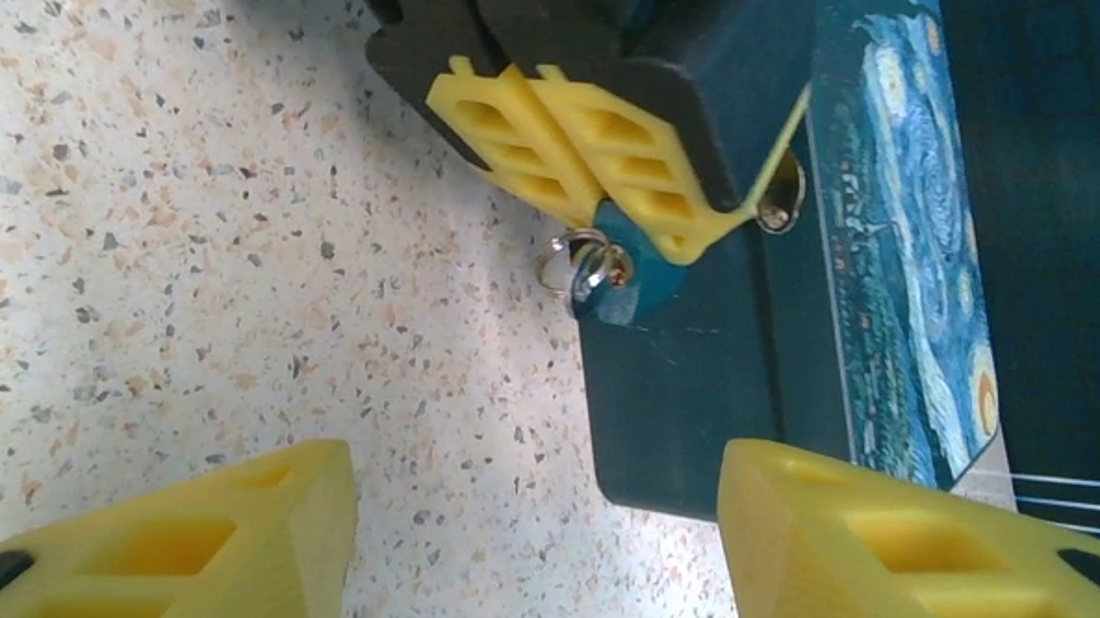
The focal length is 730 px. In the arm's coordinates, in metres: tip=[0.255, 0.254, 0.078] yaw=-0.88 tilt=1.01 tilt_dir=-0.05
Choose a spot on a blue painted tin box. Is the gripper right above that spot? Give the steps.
Blue painted tin box: at (895, 164)
Where the gripper would land: (276, 441)
Error right in the image ≈ 0.131 m
Error up in the image ≈ 0.066 m
Image right, in the arm's axes = (cos(yaw), sin(yaw)) = (cos(-0.88), sin(-0.88)) = (0.637, -0.771)
Image up, in the arm's axes = (-sin(yaw), cos(yaw)) = (0.771, 0.637)
Move = error right · image right + error up · image up = 0.131 · (0.637, -0.771) + 0.066 · (0.771, 0.637) = (0.134, -0.059) m
Goal = tip + move = (0.255, 0.254) + (0.134, -0.059) = (0.389, 0.195) m
Length of the move = √(0.134² + (-0.059)²) = 0.146 m
Lined up (within 0.02 m)? 0.146 ≥ 0.02, so no
